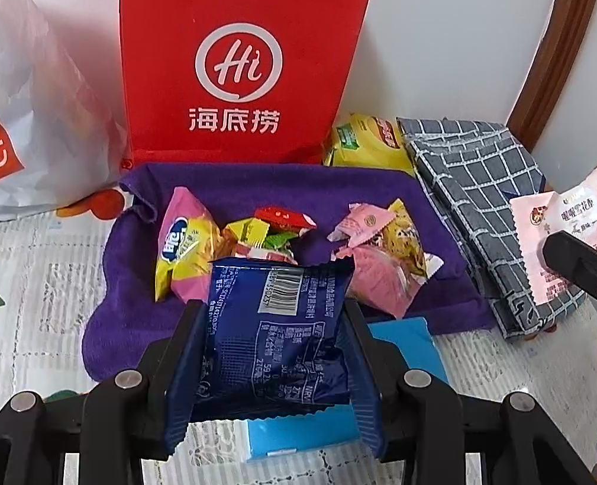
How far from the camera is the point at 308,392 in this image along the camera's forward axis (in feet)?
0.347

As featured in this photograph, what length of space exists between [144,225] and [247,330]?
25.5 centimetres

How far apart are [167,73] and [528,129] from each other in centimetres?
66.6

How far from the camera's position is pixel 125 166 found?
39.4cm

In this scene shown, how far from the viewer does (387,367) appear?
86 mm

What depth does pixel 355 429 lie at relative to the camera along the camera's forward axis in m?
0.214

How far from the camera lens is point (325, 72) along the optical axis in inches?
13.20

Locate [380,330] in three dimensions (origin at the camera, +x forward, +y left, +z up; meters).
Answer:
(0.264, -0.062, -0.066)

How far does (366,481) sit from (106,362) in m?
0.219

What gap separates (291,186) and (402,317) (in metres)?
0.200

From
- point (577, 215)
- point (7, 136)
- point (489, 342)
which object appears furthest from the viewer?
point (489, 342)

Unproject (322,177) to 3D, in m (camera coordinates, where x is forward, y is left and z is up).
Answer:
(0.424, -0.029, 0.076)

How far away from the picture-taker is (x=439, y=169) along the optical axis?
42.3 centimetres

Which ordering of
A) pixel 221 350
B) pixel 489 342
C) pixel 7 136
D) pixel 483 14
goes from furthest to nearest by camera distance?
pixel 483 14 > pixel 489 342 > pixel 7 136 > pixel 221 350

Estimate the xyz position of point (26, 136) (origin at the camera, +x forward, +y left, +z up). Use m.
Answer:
(0.248, 0.241, 0.091)

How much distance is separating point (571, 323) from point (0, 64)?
0.682 metres

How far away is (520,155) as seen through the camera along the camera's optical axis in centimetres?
49.7

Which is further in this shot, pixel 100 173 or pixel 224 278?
pixel 100 173

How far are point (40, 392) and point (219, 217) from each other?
9.92 inches

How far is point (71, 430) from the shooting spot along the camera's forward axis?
0.062 meters

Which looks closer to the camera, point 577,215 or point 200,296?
point 577,215

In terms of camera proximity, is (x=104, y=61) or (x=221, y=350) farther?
(x=104, y=61)

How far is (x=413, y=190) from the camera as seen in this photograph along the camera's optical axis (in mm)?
435
